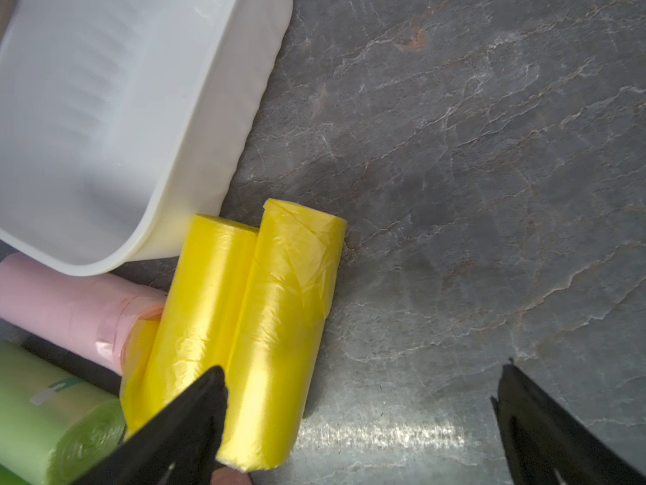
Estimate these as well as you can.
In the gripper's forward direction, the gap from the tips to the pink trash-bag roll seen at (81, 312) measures 7 centimeters.
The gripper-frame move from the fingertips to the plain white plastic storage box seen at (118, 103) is 21 centimeters left, 6 centimeters up and 20 centimeters forward.
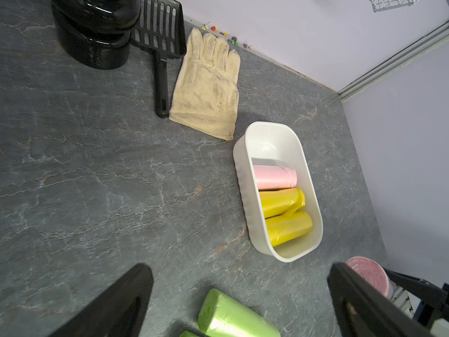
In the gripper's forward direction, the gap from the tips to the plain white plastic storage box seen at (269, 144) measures 37 centimeters.
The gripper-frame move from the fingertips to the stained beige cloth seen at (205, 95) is 6 centimeters left, 3 centimeters up and 35 centimeters forward.
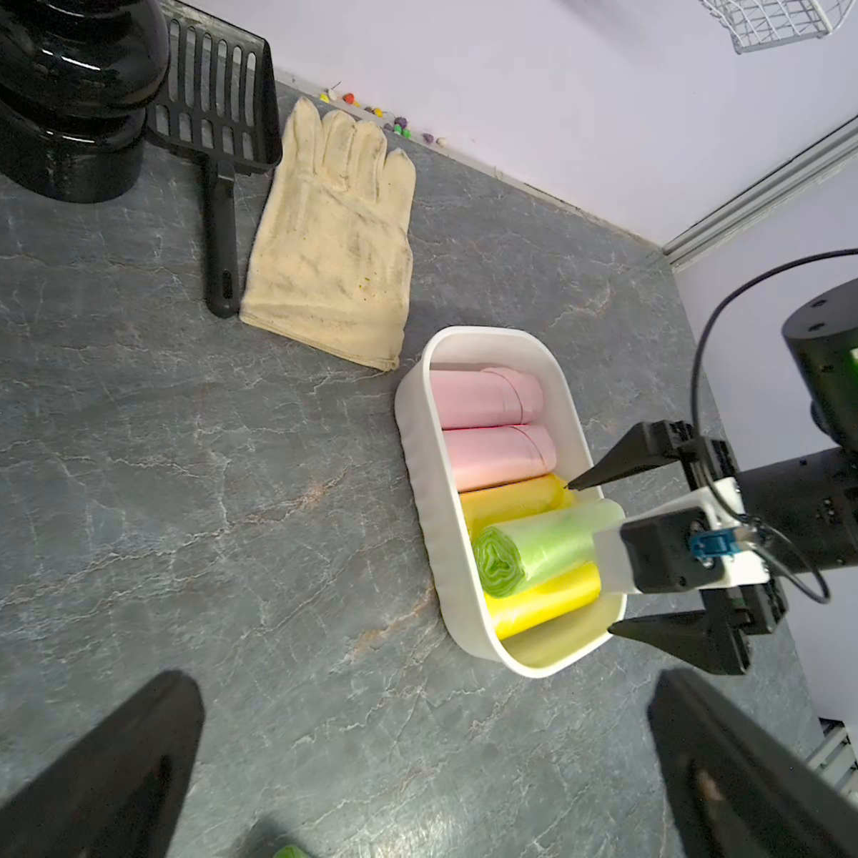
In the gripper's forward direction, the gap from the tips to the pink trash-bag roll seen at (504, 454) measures 28 centimeters.
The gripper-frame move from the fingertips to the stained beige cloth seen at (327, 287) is 7 centimeters left, 0 centimeters up and 34 centimeters forward.
